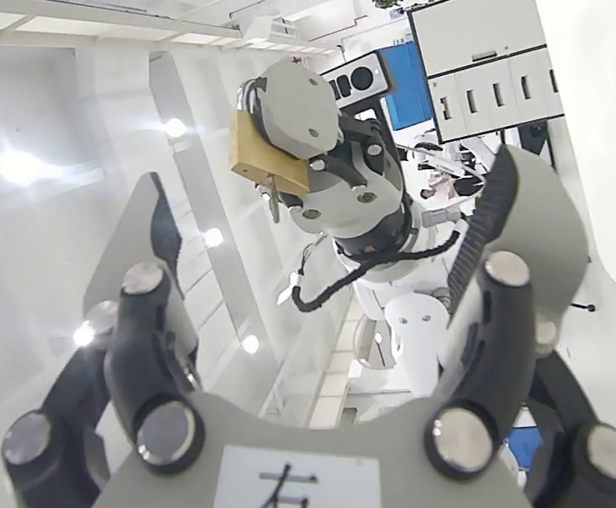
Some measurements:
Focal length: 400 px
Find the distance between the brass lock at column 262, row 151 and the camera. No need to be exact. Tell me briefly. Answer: The brass lock at column 262, row 151 is at a depth of 19cm.
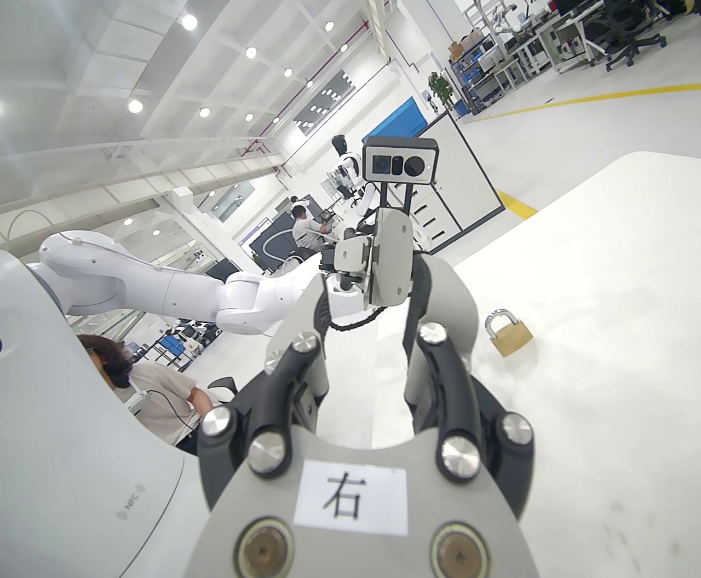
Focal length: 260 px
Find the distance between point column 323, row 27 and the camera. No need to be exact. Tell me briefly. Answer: Point column 323, row 27 is at a depth of 448cm.
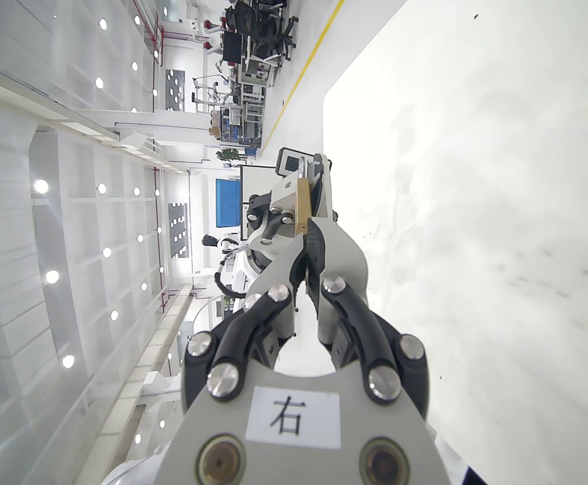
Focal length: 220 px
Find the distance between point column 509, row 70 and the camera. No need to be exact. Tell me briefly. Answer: Point column 509, row 70 is at a depth of 18cm.
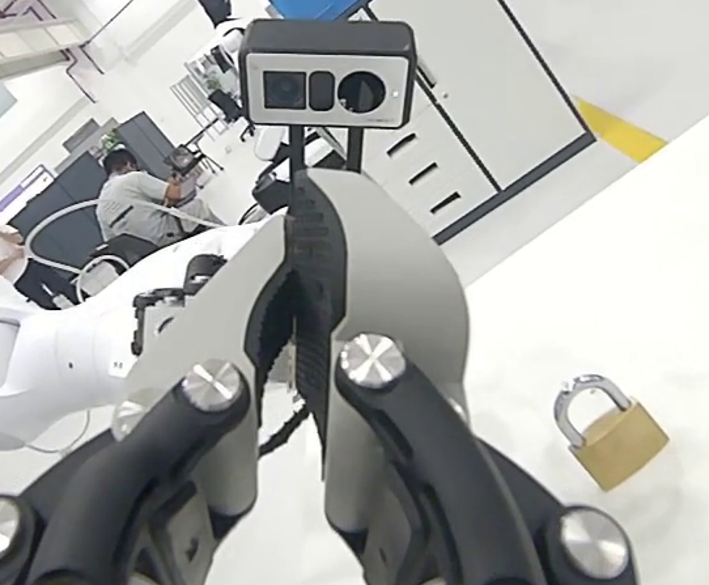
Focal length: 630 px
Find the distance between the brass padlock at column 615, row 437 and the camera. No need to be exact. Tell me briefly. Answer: The brass padlock at column 615, row 437 is at a depth of 35cm.
